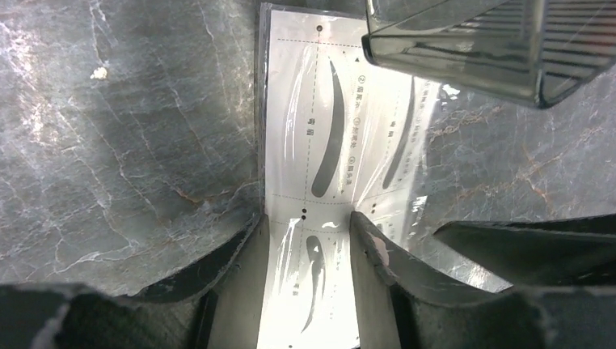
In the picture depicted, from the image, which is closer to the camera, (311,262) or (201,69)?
(201,69)

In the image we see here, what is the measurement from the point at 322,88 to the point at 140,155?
7.3cm

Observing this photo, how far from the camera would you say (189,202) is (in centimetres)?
13.5

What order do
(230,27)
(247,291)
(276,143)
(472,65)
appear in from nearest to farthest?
(472,65) → (247,291) → (230,27) → (276,143)

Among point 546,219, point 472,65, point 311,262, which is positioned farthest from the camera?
point 546,219

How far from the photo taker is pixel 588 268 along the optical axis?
0.490 feet

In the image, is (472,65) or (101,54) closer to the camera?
(472,65)

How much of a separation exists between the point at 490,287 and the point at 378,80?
0.639 feet

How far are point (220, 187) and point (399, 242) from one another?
108mm

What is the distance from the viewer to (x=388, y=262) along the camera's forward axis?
9.0 centimetres

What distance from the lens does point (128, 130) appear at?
0.385 ft

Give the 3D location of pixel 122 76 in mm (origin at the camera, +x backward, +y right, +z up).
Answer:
(-111, -59, 31)

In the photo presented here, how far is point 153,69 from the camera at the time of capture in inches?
4.51

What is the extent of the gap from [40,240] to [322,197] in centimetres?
10.7

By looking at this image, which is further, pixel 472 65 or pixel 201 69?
pixel 201 69

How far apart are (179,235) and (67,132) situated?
53mm

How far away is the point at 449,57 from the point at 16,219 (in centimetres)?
13.4

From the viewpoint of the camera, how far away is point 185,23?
11.4 cm

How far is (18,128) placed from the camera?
104 mm

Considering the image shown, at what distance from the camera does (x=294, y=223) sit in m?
0.160

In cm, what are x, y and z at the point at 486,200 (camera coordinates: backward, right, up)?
(-21.9, 11.3, -1.6)

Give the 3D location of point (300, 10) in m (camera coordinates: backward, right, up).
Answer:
(-0.129, -0.003, 0.060)

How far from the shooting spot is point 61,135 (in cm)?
10.9
